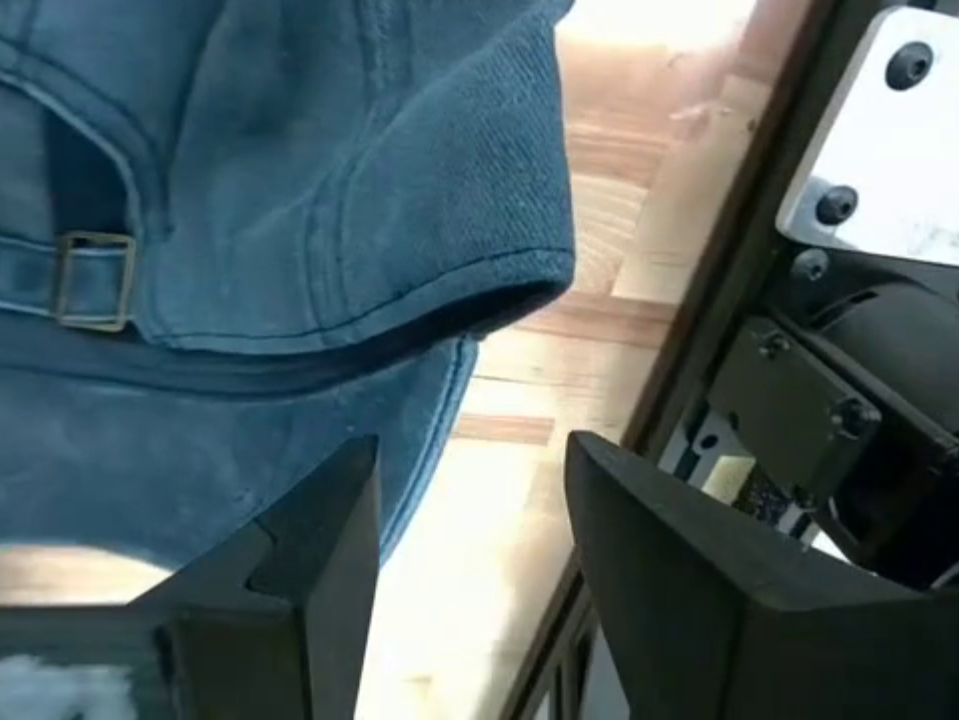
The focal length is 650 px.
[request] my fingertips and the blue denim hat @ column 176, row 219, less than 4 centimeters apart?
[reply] no
